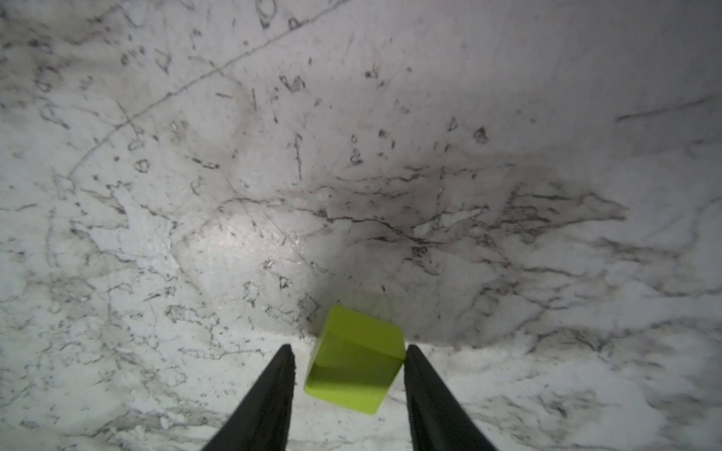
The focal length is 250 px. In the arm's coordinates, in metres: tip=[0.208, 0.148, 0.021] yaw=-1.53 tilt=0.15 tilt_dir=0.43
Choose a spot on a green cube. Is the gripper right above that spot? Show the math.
Green cube: at (355, 359)
Going straight down, the gripper lands at: (348, 361)
Offset right in the picture ~ 0.003 m
Offset up in the picture ~ 0.005 m
Picture right, in the arm's axes = (cos(yaw), sin(yaw)) = (cos(-1.53), sin(-1.53)) = (0.041, -0.999)
Picture up, in the arm's axes = (-sin(yaw), cos(yaw)) = (0.999, 0.041)
Move = offset right * picture right + offset up * picture up = 0.003 * (0.041, -0.999) + 0.005 * (0.999, 0.041) = (0.005, -0.003) m
Target = tip + move = (0.208, 0.148) + (0.005, -0.003) = (0.213, 0.145) m
Length of the move = sqrt(0.005**2 + (-0.003)**2) = 0.006 m
Lined up (within 0.02 m)? 0.006 < 0.02, so yes
